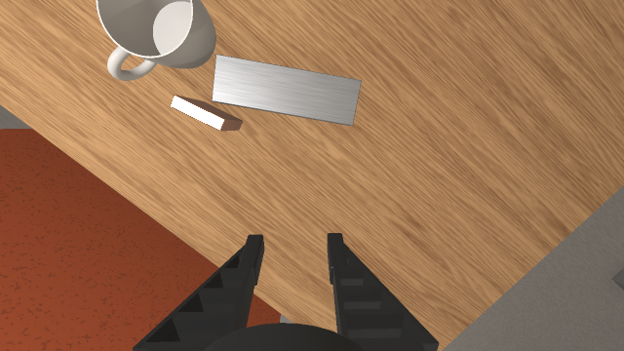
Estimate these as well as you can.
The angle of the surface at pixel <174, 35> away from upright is 90°.
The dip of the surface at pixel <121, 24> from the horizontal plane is 88°.
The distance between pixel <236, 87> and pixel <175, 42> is 9 centimeters.
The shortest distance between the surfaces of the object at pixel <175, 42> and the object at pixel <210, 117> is 3 centimeters.
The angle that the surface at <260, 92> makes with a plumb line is 90°.
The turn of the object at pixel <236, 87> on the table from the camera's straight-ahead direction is 78°.
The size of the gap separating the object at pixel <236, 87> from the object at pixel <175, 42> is 1 centimeter.
